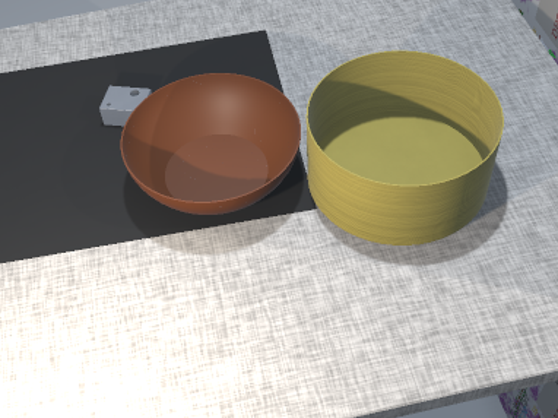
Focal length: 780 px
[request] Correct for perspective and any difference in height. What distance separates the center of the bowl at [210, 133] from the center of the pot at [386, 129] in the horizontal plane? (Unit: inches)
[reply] 9
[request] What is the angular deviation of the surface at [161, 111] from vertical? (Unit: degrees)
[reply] 27
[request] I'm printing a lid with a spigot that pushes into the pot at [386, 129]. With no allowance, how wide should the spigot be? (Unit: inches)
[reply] 9
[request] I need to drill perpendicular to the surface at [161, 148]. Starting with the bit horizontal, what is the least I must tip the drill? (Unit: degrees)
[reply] 44
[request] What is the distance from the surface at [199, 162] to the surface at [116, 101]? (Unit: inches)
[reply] 6
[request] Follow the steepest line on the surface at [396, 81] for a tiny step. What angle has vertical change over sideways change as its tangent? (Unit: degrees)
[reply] 90
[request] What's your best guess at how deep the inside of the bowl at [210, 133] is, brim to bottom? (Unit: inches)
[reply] 3
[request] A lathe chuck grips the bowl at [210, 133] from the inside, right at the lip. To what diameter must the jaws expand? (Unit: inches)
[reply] 9
